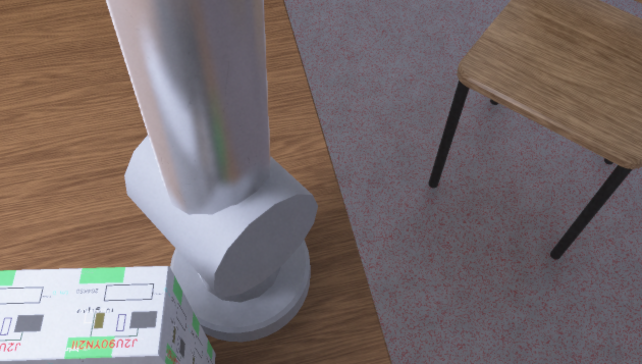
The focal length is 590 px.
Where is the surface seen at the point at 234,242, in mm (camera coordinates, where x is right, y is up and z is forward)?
(-59, -42, 406)

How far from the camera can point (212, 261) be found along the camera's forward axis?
0.415m

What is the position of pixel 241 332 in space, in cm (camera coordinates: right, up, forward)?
(-7.4, -14.0, 54.2)

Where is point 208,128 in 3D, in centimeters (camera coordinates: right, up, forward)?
(-6.5, 3.0, 34.2)

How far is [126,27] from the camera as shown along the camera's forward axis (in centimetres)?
29.1

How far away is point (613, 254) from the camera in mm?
1548

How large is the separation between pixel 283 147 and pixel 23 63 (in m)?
0.358

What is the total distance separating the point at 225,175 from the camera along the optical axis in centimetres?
38.2

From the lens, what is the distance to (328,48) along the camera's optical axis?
76.87 inches

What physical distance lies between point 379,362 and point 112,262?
292mm

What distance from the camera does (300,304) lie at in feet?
1.882

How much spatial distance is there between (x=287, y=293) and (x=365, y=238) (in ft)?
3.369

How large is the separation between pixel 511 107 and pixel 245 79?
103.1 centimetres

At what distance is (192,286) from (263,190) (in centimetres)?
19.0

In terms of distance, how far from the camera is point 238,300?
0.549 meters

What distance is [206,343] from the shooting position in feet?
1.692

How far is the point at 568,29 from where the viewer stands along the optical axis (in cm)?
135.2
